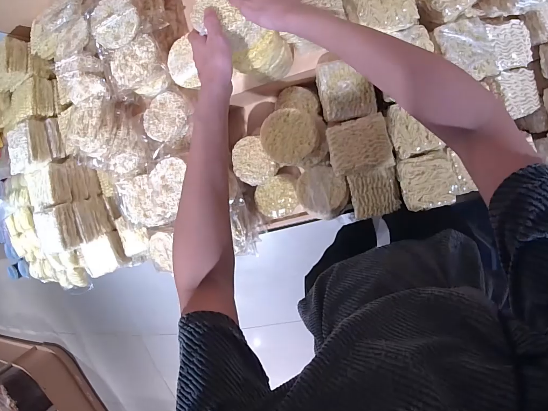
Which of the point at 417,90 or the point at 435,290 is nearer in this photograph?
the point at 417,90

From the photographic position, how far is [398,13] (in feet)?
1.576

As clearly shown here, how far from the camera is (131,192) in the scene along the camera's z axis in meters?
0.747

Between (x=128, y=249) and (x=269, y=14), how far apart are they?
2.449 feet

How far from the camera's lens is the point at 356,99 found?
2.037 feet

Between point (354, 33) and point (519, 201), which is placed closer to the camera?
point (519, 201)

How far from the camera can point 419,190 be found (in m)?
0.639

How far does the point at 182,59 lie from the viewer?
592 mm

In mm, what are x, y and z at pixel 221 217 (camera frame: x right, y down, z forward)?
(-69, 16, 429)

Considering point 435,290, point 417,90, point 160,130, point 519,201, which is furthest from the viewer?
point 160,130

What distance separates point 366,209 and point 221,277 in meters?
0.443

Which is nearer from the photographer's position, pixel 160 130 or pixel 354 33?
pixel 354 33

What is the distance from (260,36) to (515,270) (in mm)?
500

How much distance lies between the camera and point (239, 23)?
0.452 meters

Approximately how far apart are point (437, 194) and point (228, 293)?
47.0 centimetres

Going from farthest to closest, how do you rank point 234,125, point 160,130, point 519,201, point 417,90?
1. point 234,125
2. point 160,130
3. point 417,90
4. point 519,201

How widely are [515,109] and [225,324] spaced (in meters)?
0.720

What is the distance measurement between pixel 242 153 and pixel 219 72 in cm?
36.1

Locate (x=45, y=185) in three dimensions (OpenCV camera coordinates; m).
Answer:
(-0.605, -0.036, 0.722)

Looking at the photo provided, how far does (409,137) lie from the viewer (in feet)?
2.081

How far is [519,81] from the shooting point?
0.556 metres

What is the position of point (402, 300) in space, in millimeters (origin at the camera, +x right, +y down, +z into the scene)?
(170, 131, 410)

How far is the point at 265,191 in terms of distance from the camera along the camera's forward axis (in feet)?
2.853
